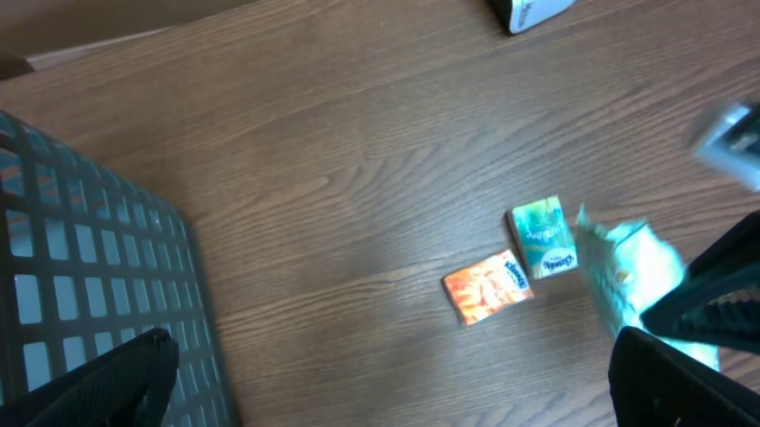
Is the teal packet at (x=537, y=218) to the gripper's left or to its right?
Right.
Moving forward 60 centimetres along where it's aimed, does the hand stay short of the teal packet at (x=537, y=218)? (Y/N)
N.
distance from fingertips to the grey basket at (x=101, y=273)? Round it.
Around 24 centimetres.
